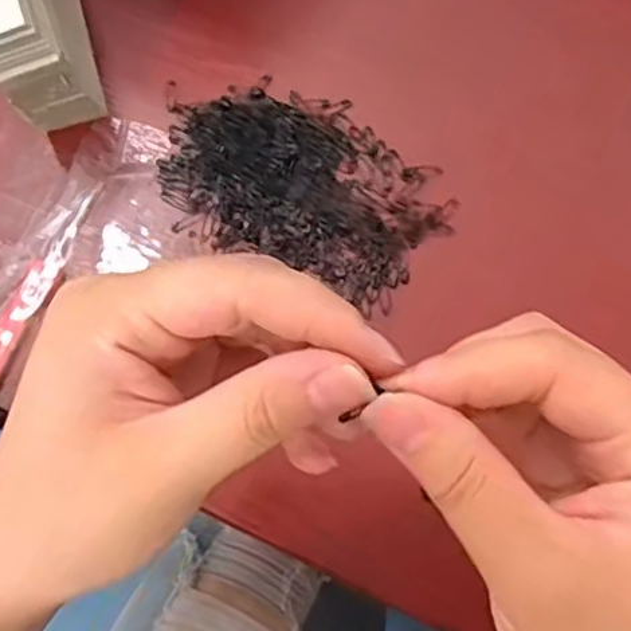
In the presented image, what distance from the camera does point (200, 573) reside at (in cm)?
52.0

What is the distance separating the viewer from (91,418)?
18.2cm

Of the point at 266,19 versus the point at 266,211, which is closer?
the point at 266,211

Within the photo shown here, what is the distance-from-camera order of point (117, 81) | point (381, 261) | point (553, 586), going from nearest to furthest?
1. point (553, 586)
2. point (381, 261)
3. point (117, 81)

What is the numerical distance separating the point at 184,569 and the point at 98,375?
1.228 ft

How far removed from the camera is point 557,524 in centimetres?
17.0

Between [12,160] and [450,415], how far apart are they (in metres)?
0.29

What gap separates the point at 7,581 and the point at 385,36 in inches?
12.17

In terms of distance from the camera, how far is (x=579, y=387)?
174mm

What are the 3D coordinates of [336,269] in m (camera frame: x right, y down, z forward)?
(0.010, -0.022, 0.345)

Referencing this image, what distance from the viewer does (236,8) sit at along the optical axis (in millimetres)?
401

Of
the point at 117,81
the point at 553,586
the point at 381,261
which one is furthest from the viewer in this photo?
the point at 117,81

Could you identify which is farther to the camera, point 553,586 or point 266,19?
point 266,19

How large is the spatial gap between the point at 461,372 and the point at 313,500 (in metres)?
0.16

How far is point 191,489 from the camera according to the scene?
18.4cm

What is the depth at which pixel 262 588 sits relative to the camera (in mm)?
511

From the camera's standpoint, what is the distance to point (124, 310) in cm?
18.2

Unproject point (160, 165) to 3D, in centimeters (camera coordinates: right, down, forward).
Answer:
(-7.6, -7.4, 36.8)

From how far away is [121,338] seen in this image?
182 millimetres

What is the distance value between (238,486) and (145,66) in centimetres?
21.9

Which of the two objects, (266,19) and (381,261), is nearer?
(381,261)

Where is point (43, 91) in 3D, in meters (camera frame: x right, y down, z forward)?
(-0.122, -0.101, 0.337)

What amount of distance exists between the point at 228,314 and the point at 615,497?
0.10 metres
